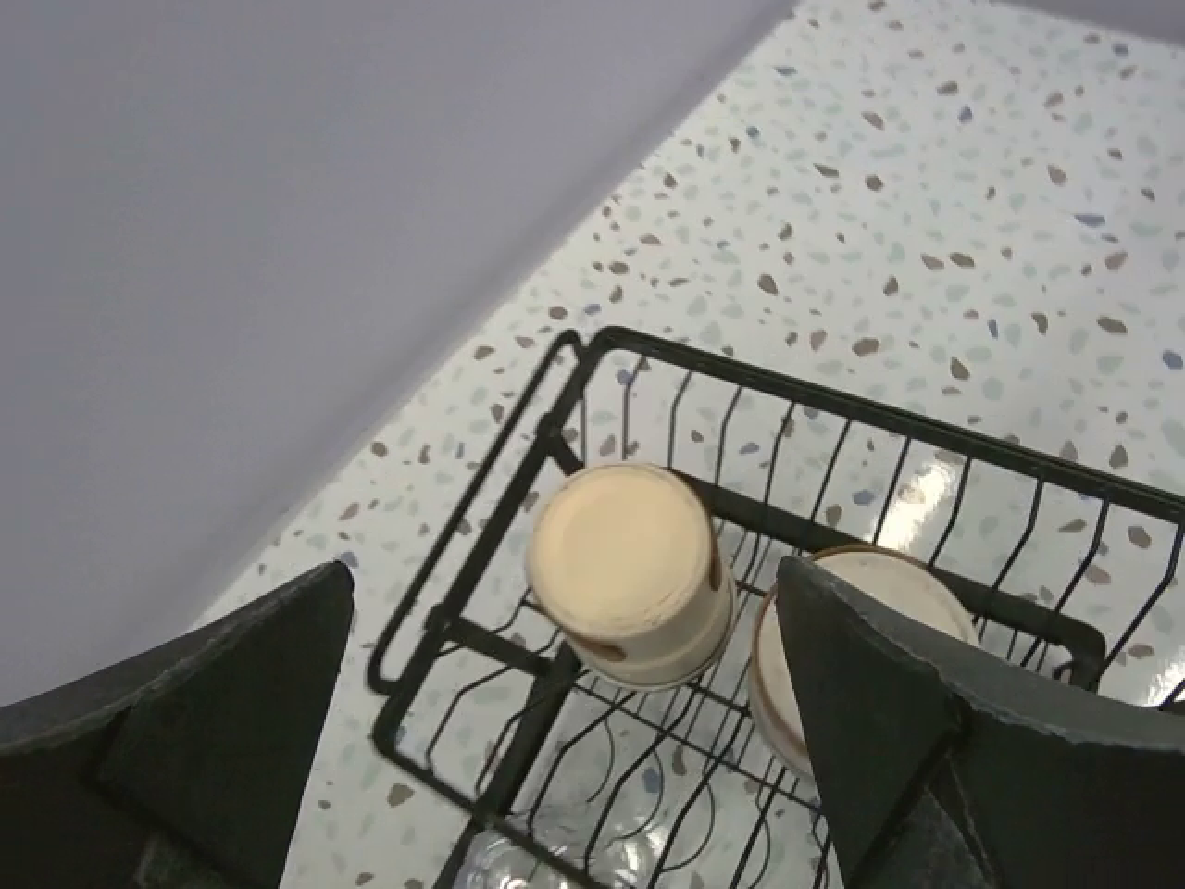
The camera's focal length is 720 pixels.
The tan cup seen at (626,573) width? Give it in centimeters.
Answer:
6.2 centimeters.
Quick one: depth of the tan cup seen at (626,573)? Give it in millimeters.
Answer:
241 millimeters.
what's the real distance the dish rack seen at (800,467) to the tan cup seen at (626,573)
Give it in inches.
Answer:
13.2 inches.
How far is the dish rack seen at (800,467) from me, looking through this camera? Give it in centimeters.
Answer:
54.5 centimeters.
